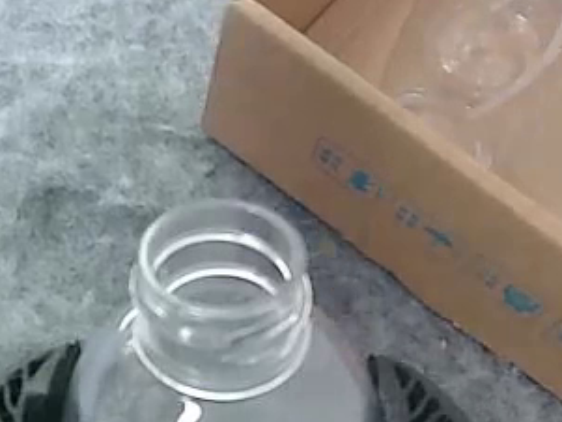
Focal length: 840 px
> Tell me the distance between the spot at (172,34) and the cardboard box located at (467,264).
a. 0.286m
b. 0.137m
b.
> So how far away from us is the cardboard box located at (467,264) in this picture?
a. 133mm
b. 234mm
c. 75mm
b.
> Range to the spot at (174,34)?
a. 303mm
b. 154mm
a.
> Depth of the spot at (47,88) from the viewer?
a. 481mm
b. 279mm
b.
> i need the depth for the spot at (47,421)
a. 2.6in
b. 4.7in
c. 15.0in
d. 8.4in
b.
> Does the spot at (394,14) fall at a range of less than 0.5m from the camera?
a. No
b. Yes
b.
